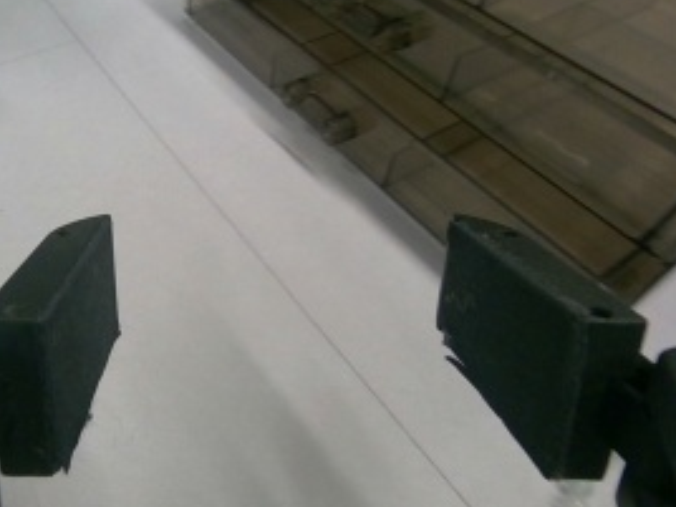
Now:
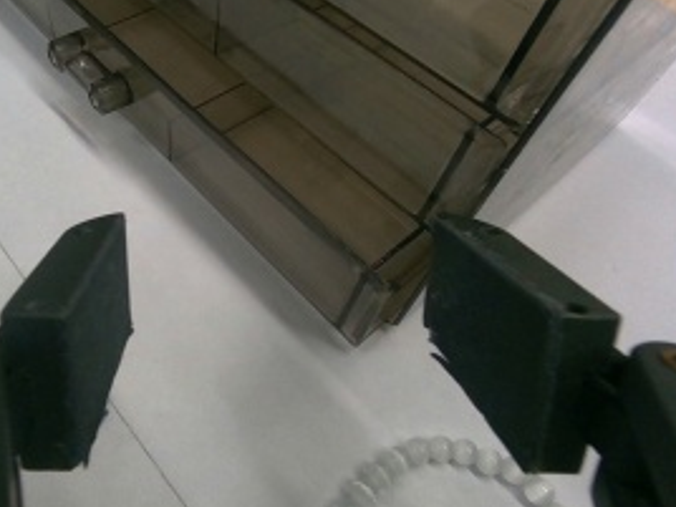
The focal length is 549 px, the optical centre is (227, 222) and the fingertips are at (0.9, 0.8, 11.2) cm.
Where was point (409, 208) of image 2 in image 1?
[626, 230]
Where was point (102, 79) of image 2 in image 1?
[333, 116]
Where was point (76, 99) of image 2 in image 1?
[293, 132]
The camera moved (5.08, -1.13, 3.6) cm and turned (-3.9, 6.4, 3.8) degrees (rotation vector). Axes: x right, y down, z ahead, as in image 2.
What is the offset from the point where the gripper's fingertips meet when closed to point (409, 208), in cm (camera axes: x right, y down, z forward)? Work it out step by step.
Match in image 1: (626, 230)
Lens distortion: small
Without the rotation = (626, 230) rotated by (3.9, -6.4, -3.8) degrees = (538, 171)
Parallax in x = 538 - 409 = 129 px
Pixels from centre = 538 - 227 = 311 px
Depth = (focal length * move right - pixels from centre * move ahead) / parallax = (549 * 5.08 - 311 * 3.6) / 129 = (2788.92 - 1119.6) / 129 = 1669.32 / 129 = 12.9 cm
Right of the camera = (x - centre x) * depth / focal length = (409 - 227) * 12.9 / 549 = 4.3 cm
Down from the camera = (y - centre y) * depth / focal length = (208 - 222) * 12.9 / 549 = -0.3 cm
Offset = (right, down, depth) - fingertips = (4.3, -0.3, 12.9) - (0.9, 0.8, 11.2) = (3.4, -1.1, 1.7) cm
Between the fingers? no
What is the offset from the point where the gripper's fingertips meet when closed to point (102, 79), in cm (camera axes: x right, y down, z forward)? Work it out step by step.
Match in image 1: (333, 116)
Lens distortion: small
Without the rotation = (333, 116) rotated by (3.9, -6.4, -3.8) degrees = (263, 74)
Parallax in x = 263 - 102 = 161 px
Pixels from centre = 263 - 227 = 36 px
Depth = (focal length * move right - pixels from centre * move ahead) / parallax = (549 * 5.08 - 36 * 3.6) / 161 = (2788.92 - 129.6) / 161 = 2659.32 / 161 = 16.5 cm
Right of the camera = (x - centre x) * depth / focal length = (102 - 227) * 16.5 / 549 = -3.8 cm
Down from the camera = (y - centre y) * depth / focal length = (79 - 222) * 16.5 / 549 = -4.3 cm
Offset = (right, down, depth) - fingertips = (-3.8, -4.3, 16.5) - (0.9, 0.8, 11.2) = (-4.7, -5.1, 5.3) cm
Between the fingers? no
